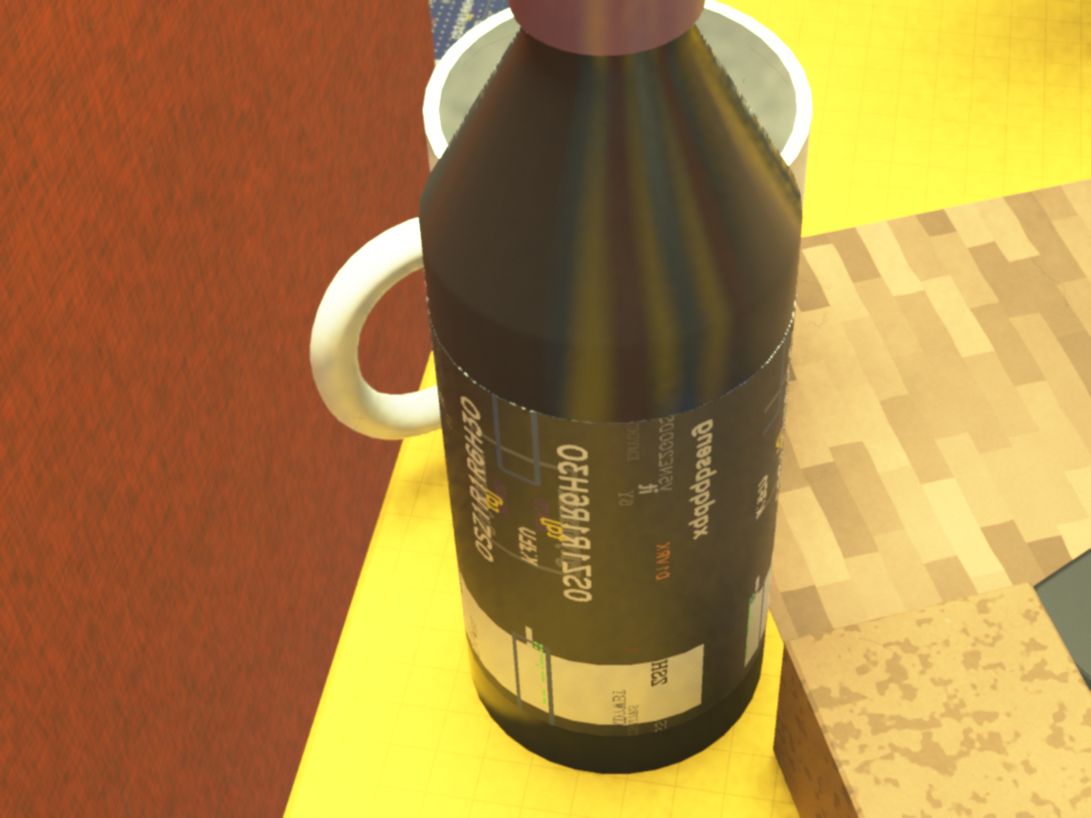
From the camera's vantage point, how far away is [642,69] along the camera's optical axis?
280mm

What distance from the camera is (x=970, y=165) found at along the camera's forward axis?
513 mm

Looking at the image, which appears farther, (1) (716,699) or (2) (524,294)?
(1) (716,699)

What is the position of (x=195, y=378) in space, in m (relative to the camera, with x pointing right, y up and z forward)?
(-0.193, 0.017, 1.039)

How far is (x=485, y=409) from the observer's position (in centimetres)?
31.8

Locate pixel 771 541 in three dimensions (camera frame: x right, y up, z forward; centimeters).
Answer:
(4.4, -2.6, 36.7)

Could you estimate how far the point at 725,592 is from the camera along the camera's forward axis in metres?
0.355

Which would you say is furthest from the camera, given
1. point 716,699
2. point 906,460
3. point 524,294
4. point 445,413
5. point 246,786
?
point 246,786

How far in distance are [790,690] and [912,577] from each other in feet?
0.220

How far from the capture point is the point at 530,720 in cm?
38.5

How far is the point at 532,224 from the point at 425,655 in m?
0.148

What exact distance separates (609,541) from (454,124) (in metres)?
0.127

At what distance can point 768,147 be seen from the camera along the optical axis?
1.007 ft

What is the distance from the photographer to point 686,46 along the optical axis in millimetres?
285

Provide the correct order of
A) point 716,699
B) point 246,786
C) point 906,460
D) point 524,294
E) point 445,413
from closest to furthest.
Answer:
1. point 524,294
2. point 445,413
3. point 716,699
4. point 906,460
5. point 246,786

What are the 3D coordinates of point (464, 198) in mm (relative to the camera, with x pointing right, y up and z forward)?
(-13, 34, 300)

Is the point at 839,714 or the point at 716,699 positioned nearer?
the point at 839,714

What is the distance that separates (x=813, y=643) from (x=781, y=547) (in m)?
0.068

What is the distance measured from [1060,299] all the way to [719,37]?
12.0 centimetres

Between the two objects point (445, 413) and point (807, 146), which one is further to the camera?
point (807, 146)

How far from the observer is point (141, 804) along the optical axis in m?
1.034

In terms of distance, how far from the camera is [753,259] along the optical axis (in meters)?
0.299

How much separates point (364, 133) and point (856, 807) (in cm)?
104.1
